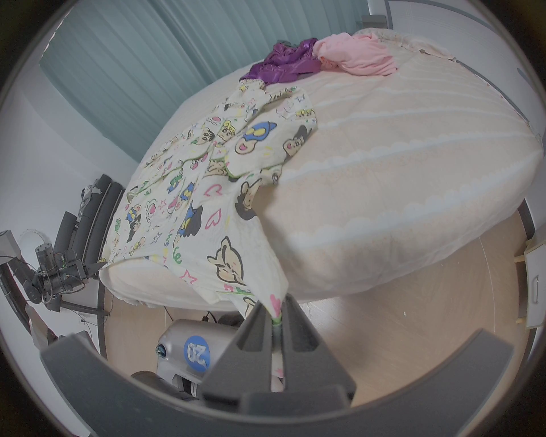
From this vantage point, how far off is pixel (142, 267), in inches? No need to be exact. 8 inches
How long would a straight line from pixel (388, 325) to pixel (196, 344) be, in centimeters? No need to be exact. 57 centimeters
